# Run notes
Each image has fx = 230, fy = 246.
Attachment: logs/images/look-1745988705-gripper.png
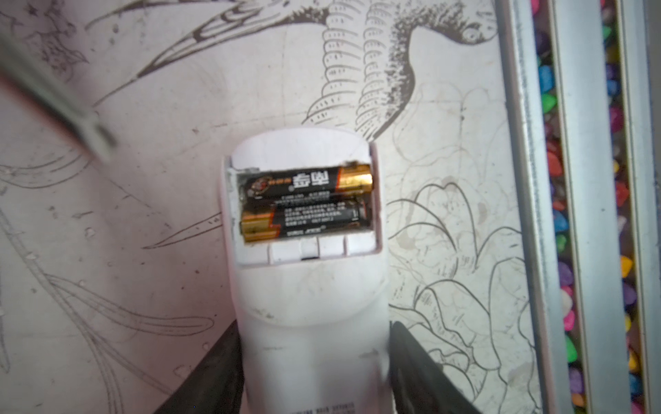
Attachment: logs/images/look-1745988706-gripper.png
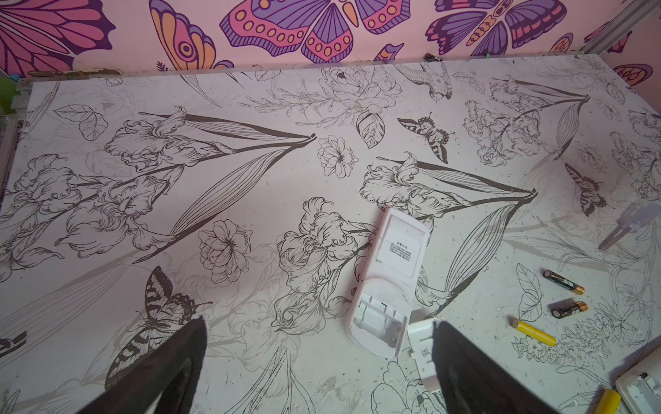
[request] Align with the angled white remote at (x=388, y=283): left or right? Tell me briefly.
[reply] From what I can see, right.
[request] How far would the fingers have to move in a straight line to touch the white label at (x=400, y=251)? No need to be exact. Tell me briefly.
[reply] The gap is 19 centimetres.
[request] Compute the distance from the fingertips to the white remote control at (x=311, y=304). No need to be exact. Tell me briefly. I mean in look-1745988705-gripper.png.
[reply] It's 3 centimetres.
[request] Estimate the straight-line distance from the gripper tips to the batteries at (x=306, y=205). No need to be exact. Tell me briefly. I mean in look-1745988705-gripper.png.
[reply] It's 5 centimetres.
